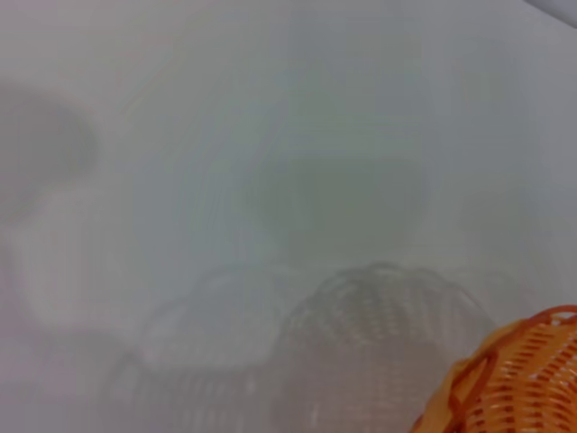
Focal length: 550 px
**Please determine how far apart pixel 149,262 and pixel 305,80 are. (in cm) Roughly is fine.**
13

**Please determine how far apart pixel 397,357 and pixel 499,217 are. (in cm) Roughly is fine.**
13

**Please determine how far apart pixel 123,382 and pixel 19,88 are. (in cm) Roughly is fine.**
12

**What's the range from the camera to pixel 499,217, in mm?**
356

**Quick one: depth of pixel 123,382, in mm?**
206

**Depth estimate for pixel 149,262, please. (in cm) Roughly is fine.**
22

